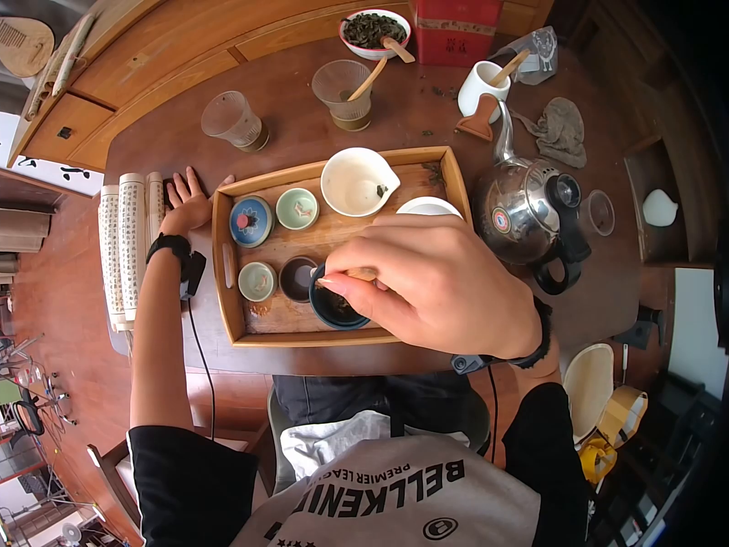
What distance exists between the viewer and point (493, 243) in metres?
0.345

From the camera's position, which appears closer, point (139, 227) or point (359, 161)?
point (359, 161)

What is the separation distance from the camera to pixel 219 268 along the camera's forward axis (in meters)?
0.373

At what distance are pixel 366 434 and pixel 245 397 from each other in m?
0.881

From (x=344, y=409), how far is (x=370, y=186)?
39.3 centimetres

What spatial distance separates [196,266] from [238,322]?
4.25 inches

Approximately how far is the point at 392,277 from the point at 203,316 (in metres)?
0.431

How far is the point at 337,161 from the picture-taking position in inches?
12.09

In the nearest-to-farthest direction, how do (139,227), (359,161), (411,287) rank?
(411,287) → (359,161) → (139,227)

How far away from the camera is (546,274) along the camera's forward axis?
1.095ft

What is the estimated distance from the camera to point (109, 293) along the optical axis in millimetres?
349

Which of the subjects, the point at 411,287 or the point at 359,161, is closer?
the point at 411,287

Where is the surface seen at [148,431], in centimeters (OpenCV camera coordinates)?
(-19.5, 15.1, 17.2)

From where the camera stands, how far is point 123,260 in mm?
342

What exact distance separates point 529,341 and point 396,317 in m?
0.101

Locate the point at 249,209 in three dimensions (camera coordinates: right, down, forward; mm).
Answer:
(-157, -92, 362)

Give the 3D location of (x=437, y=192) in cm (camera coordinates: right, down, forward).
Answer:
(10.7, -11.4, 37.7)

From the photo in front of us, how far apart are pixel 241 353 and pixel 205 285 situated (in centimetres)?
13.5

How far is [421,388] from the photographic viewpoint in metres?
0.461

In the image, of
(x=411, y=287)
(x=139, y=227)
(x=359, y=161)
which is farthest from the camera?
(x=139, y=227)

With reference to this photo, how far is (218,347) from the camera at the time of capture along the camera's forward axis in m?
0.429

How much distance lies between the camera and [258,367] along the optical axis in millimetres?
422

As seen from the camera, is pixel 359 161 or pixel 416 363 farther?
pixel 416 363
